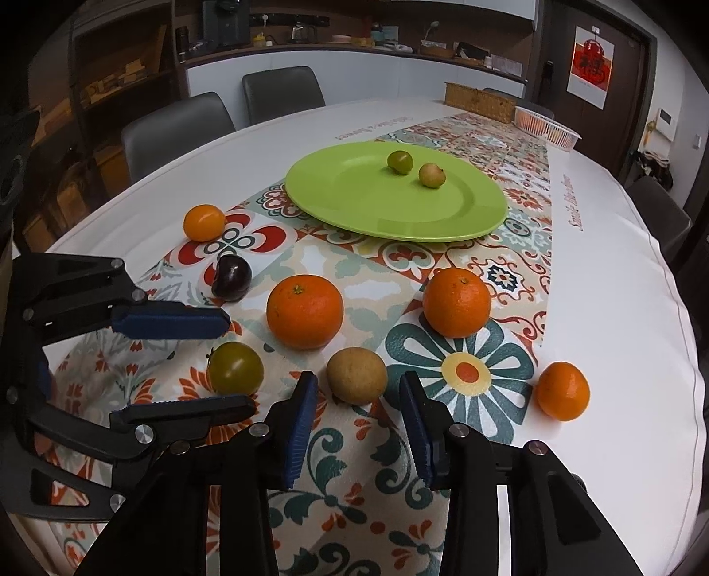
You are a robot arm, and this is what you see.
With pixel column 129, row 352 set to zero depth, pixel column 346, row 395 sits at -2.1 centimeters.
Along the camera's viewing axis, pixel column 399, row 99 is 76.4 centimeters out.
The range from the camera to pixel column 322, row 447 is 11.3 centimeters.
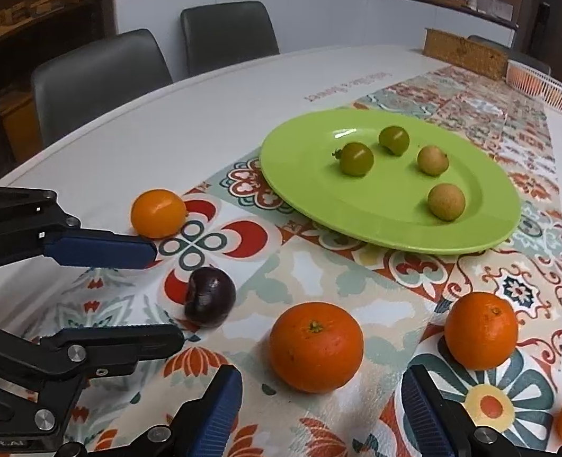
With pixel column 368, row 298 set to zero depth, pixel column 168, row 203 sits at 2.9 centimeters.
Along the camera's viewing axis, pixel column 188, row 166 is 28.7 centimeters out.
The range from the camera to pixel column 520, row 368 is 13.2 centimeters.
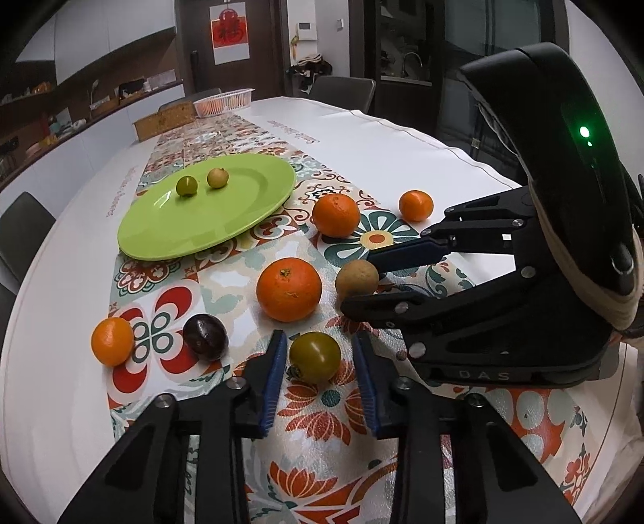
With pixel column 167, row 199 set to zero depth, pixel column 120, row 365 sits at -14.1 centimeters.
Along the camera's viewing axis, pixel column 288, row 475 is 9.3 centimeters out.
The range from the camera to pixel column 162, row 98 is 118.9 centimeters.
